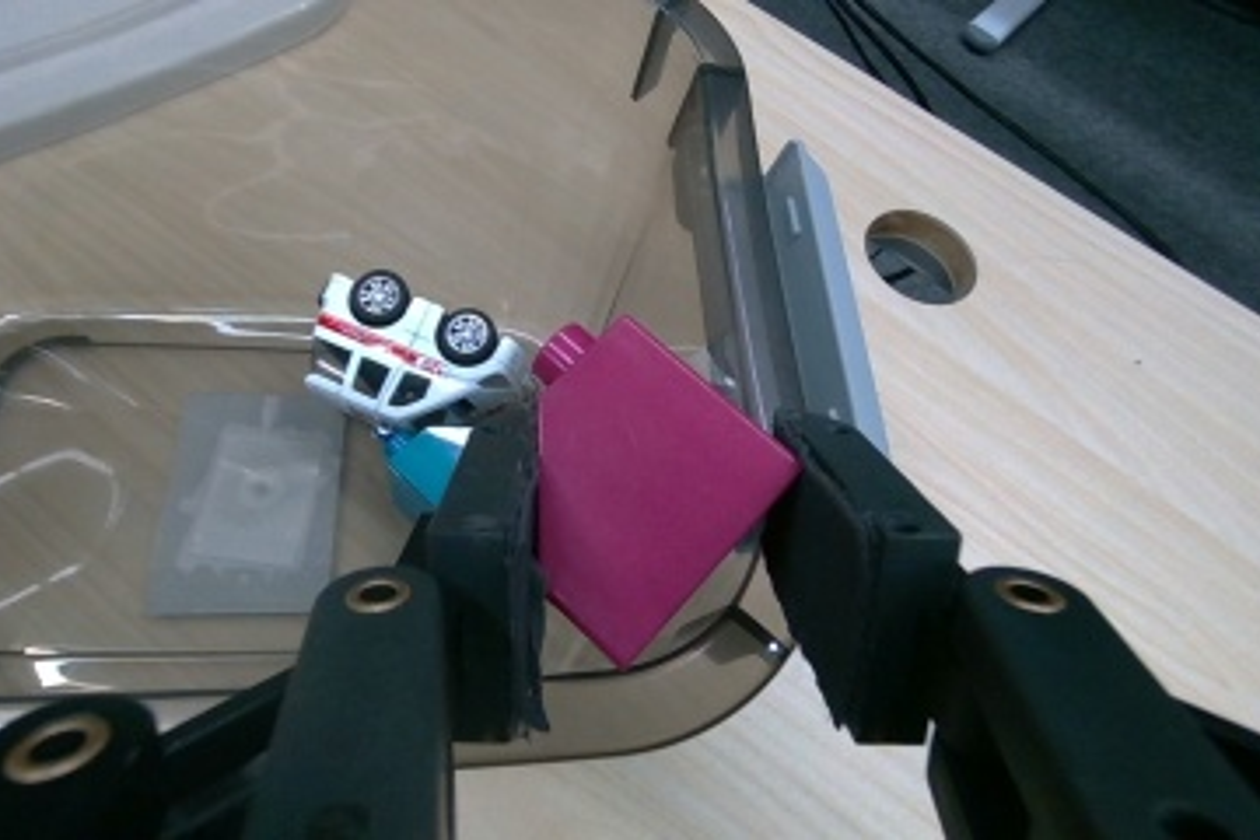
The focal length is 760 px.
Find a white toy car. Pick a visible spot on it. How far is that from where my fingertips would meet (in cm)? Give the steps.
Where the fingertips would meet: pixel (654, 464), depth: about 11.2 cm
White toy car: pixel (418, 365), depth: about 21.4 cm
Forward = object depth - fingertip depth = 21.4 - 11.2 = 10.2 cm
Right of the fingertips: about -5.8 cm
Down from the fingertips: about -2.2 cm
Total distance = sqrt(forward^2 + right^2 + down^2) = sqrt(10.2^2 + (-5.8)^2 + (-2.2)^2) = 11.9 cm
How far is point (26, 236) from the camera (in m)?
0.263
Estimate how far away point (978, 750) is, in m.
0.067
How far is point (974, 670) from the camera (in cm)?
6.5
